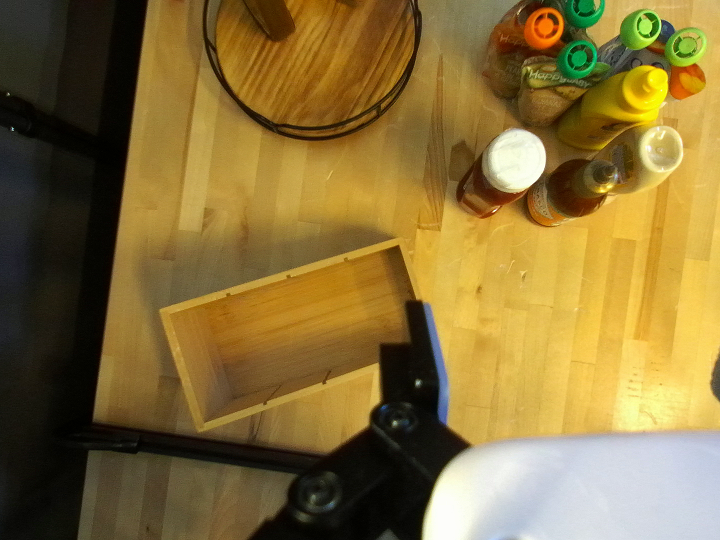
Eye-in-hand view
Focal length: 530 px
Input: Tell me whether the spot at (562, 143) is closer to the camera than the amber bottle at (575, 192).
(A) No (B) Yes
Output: A
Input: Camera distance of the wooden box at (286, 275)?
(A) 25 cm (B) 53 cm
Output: B
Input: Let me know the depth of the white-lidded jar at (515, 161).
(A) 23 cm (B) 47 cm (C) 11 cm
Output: B
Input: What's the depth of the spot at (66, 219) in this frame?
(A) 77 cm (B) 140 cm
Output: A
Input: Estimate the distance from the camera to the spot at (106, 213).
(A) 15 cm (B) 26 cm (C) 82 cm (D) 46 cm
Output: C
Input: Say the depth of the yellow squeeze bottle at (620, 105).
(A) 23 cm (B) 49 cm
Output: B
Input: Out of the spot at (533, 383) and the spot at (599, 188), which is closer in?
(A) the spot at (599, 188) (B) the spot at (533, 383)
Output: A
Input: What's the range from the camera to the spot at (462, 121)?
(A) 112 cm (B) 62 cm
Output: B
